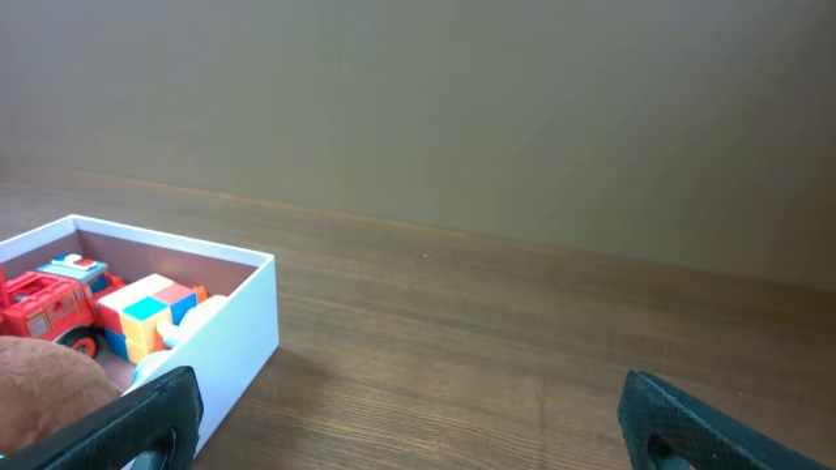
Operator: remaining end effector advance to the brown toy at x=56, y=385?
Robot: Around 9.6 centimetres.
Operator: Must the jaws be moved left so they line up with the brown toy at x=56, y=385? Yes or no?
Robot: Yes.
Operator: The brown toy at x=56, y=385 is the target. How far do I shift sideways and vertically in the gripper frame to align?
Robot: 19.0 centimetres left / 9.5 centimetres down.
